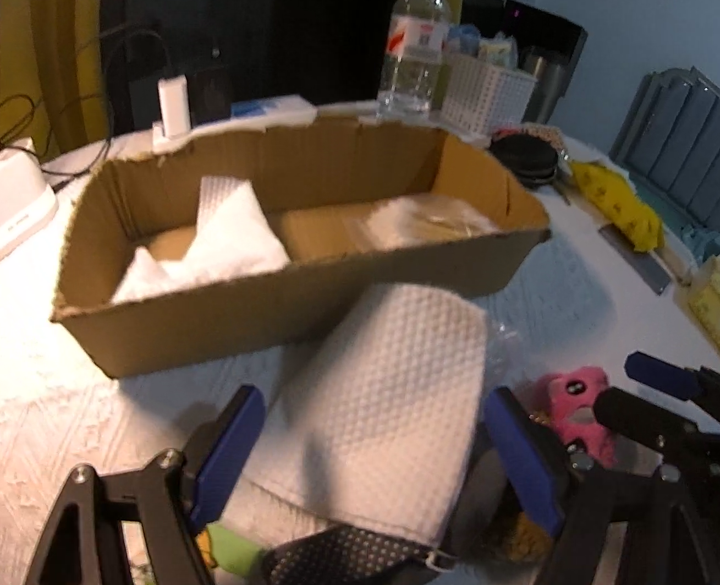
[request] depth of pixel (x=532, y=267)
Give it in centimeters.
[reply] Approx. 24.9 cm.
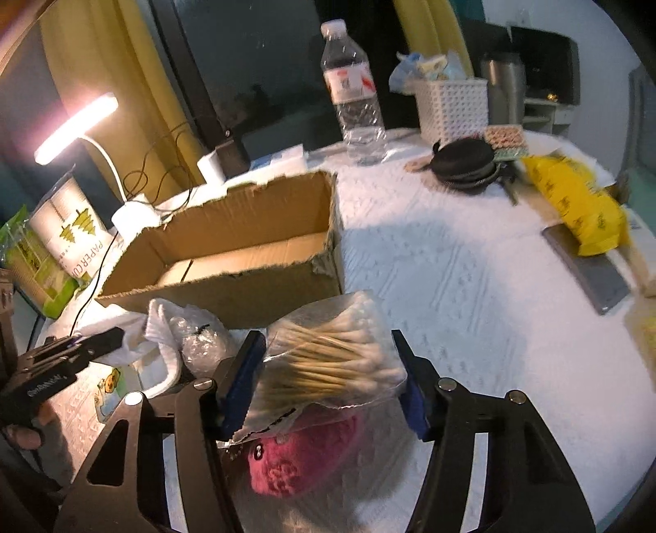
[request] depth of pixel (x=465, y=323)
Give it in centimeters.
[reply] Approx. 15.4 cm.
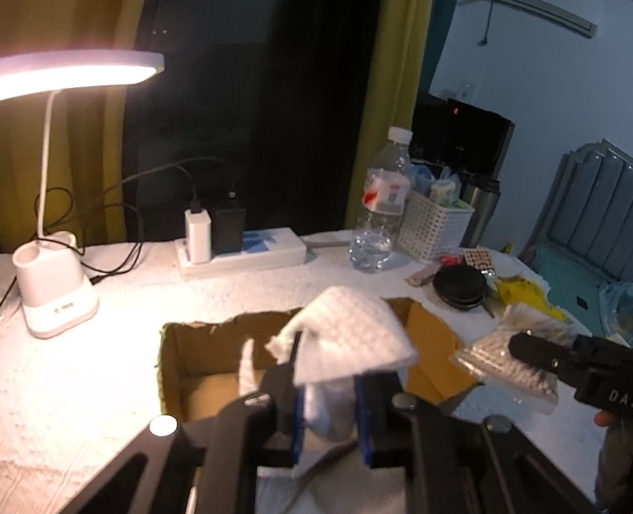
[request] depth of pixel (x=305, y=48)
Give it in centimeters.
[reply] Approx. 81.7 cm.
